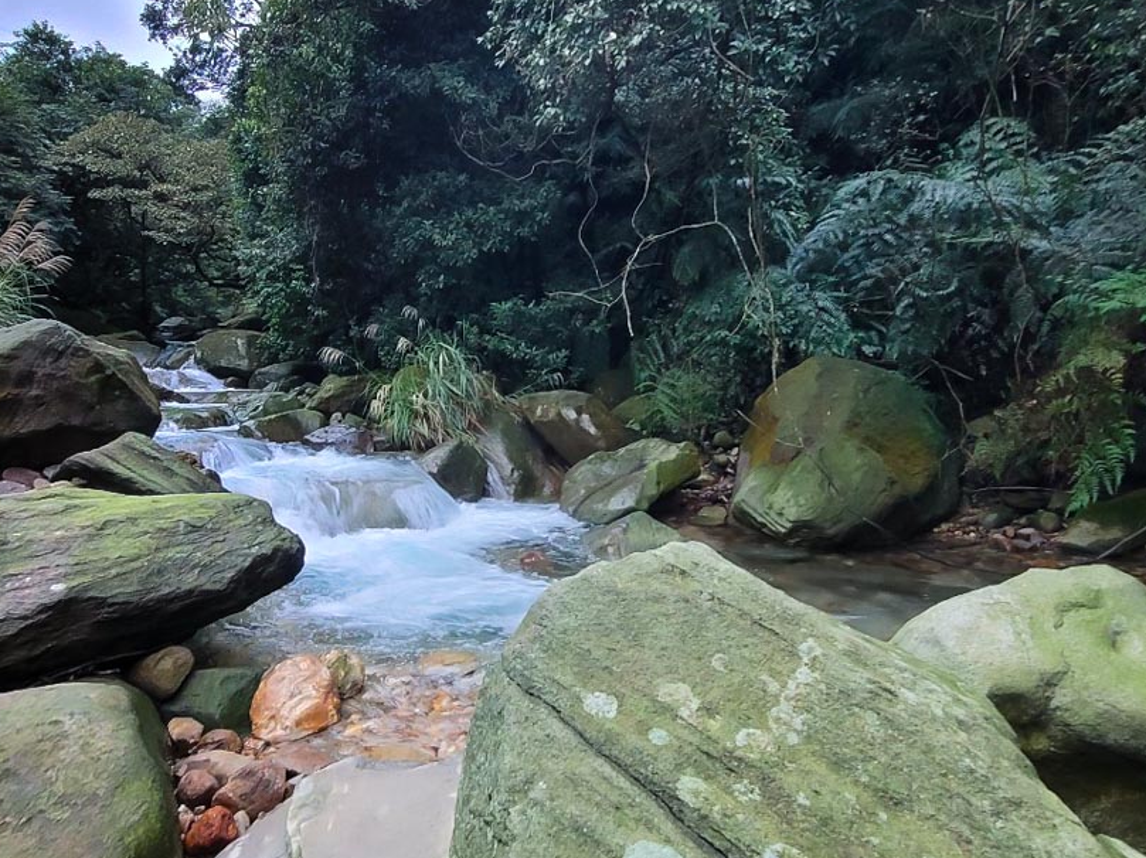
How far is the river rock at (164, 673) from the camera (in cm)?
298.6
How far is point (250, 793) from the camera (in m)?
2.271
